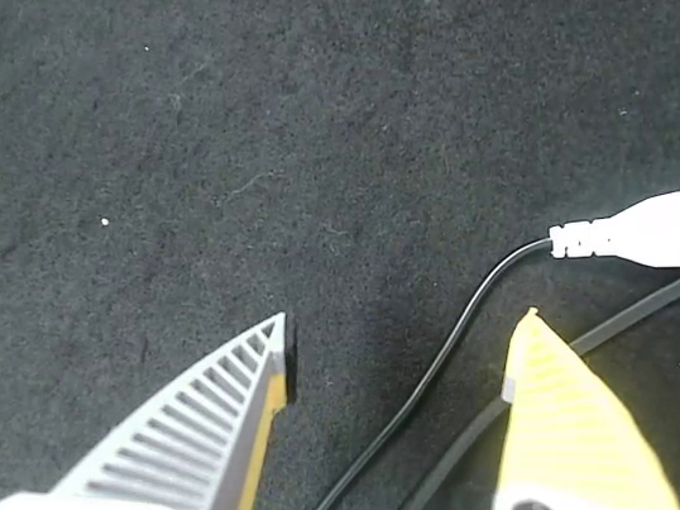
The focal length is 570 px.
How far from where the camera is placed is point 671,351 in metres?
0.163

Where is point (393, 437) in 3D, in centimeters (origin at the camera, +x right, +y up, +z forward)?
(1.5, -5.0, 16.1)

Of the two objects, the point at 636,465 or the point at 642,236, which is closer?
the point at 636,465

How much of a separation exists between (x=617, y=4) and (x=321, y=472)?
163 mm

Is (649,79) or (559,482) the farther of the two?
(649,79)

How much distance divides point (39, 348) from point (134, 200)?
51mm

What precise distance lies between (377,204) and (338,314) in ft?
0.112

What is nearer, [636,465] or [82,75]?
[636,465]

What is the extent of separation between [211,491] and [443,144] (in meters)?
0.121

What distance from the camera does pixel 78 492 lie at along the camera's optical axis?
0.265ft

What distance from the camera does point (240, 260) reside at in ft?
0.551

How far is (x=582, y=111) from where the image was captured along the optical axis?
0.172 meters

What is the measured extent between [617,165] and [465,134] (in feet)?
0.145

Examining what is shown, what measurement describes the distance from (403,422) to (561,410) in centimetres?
6.7

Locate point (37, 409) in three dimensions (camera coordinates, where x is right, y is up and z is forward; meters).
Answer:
(-0.087, -0.044, 0.164)

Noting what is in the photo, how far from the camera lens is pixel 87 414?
163 millimetres

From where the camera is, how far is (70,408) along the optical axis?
0.163m

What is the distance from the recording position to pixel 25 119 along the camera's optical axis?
0.572 feet

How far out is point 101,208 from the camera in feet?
0.560

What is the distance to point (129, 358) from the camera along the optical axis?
16.5 cm

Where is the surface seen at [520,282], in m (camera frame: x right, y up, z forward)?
(0.051, -0.008, 0.166)
